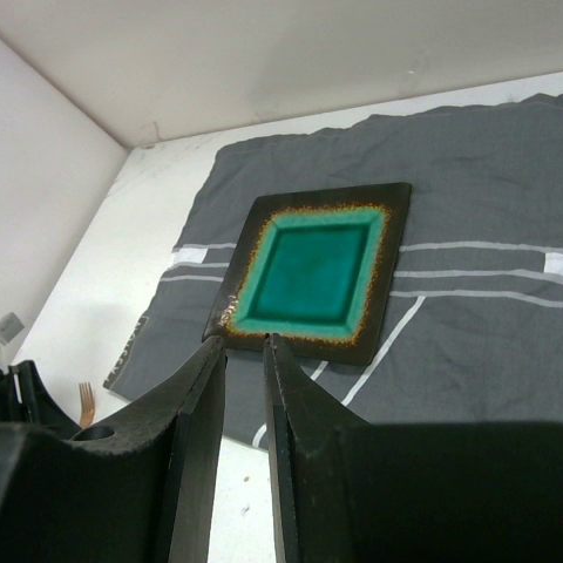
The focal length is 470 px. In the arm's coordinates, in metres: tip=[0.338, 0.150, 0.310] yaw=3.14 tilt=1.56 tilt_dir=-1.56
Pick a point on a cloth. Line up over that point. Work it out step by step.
Cloth: at (494, 316)
Where the gripper would land: (448, 514)
Error right in the picture ≈ 0.075 m
Error up in the picture ≈ 0.139 m
Picture right, in the arm's axes = (cos(yaw), sin(yaw)) = (cos(3.14), sin(3.14)) = (-1.000, 0.002)
Picture up, in the arm's axes = (-sin(yaw), cos(yaw)) = (-0.002, -1.000)
Move = error right × picture right + error up × picture up = 0.075 × (-1.000, 0.002) + 0.139 × (-0.002, -1.000) = (-0.075, -0.139) m
Target = tip + move = (0.338, 0.150) + (-0.075, -0.139) = (0.263, 0.011) m
Length of the move = √((-0.075)² + (-0.139)²) = 0.158 m
Lined up to begin with (within 0.02 m)? 0.158 ≥ 0.02, so no
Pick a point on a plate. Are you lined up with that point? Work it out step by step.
Plate: at (316, 265)
Where the gripper would land: (448, 514)
Error right in the picture ≈ -0.075 m
Error up in the picture ≈ 0.261 m
Picture right, in the arm's axes = (cos(yaw), sin(yaw)) = (cos(3.14), sin(3.14)) = (-1.000, 0.002)
Picture up, in the arm's axes = (-sin(yaw), cos(yaw)) = (-0.002, -1.000)
Move = error right × picture right + error up × picture up = -0.075 × (-1.000, 0.002) + 0.261 × (-0.002, -1.000) = (0.074, -0.261) m
Target = tip + move = (0.338, 0.150) + (0.074, -0.261) = (0.412, -0.111) m
Length of the move = √(0.074² + (-0.261)²) = 0.271 m
Lined up (within 0.02 m)? 0.271 ≥ 0.02, so no
